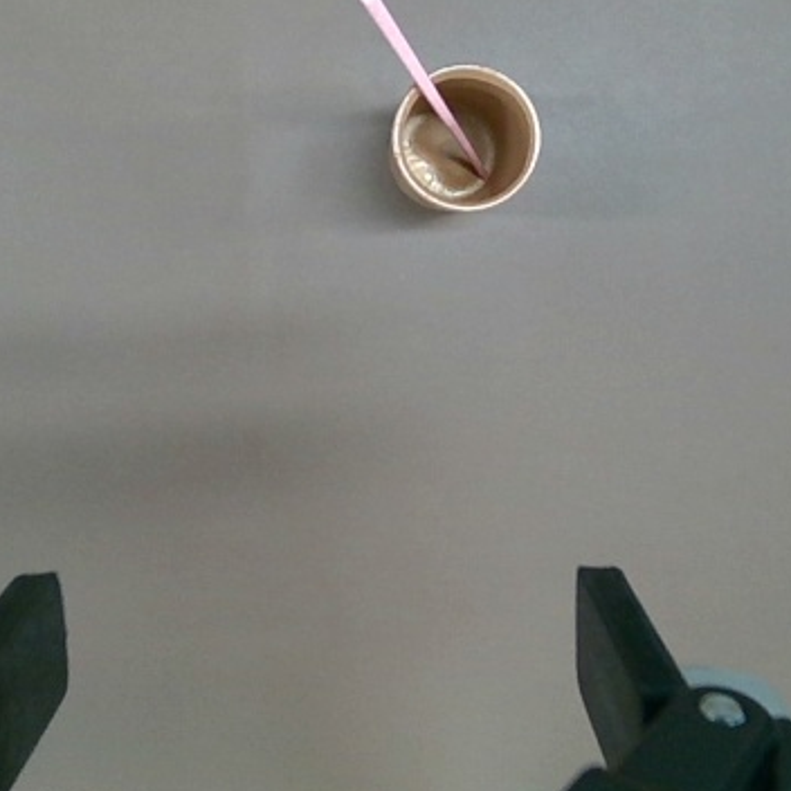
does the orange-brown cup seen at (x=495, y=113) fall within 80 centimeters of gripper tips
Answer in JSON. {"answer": true}
